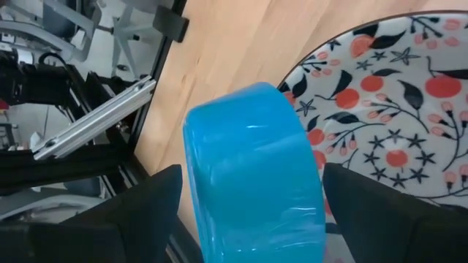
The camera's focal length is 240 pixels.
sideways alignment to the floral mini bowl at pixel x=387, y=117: Right by 73 mm
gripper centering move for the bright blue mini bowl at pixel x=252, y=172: Left by 2 mm; up by 5 mm
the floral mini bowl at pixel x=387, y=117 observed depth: 126 mm
